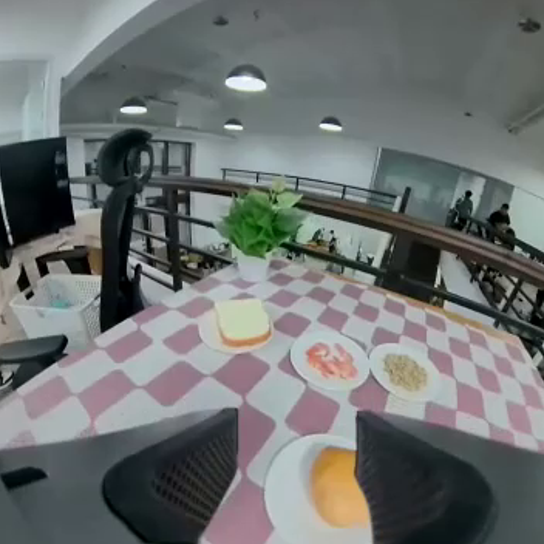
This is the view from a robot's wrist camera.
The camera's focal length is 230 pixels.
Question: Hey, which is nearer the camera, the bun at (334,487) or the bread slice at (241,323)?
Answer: The bun

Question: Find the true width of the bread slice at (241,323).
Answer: 10.8 centimetres

